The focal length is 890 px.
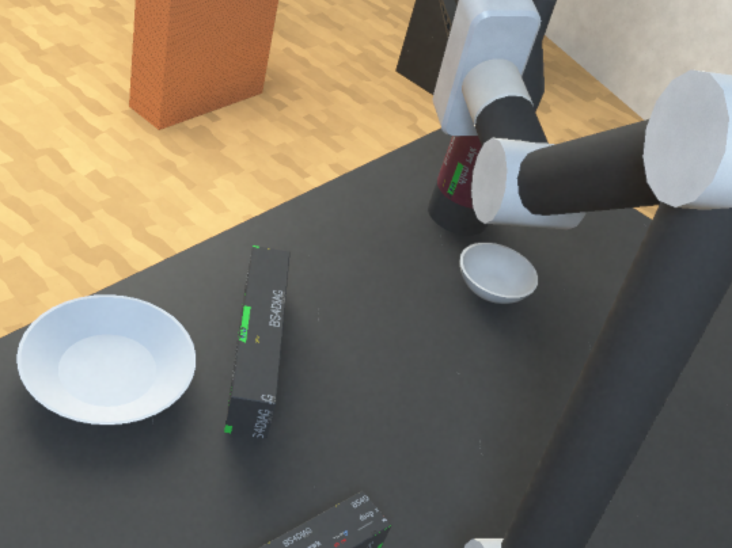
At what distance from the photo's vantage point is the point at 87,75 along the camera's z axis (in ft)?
9.039

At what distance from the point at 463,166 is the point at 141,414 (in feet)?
1.508

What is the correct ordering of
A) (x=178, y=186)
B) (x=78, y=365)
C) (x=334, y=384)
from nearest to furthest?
(x=78, y=365) < (x=334, y=384) < (x=178, y=186)

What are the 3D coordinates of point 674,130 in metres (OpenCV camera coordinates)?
(0.141, -0.066, 0.411)

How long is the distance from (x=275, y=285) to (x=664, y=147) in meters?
0.478

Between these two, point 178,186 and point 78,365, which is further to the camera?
point 178,186

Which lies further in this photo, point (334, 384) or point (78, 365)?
point (334, 384)

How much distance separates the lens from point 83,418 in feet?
2.314

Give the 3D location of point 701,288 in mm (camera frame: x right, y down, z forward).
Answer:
(161, 7, 431)

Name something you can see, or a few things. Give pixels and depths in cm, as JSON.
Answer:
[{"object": "bowl", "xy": [497, 273], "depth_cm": 99.7}, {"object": "box", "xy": [258, 345], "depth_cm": 77.2}, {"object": "plate", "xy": [106, 360], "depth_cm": 77.7}]

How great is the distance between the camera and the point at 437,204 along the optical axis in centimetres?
103.7

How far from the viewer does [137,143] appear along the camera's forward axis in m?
2.557

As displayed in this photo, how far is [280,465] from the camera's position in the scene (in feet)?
2.437

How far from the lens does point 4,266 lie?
2.079 metres

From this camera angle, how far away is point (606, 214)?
1146 mm

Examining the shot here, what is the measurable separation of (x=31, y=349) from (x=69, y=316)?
0.167 feet

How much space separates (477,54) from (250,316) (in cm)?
30.0

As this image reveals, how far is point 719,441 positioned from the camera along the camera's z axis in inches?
34.98
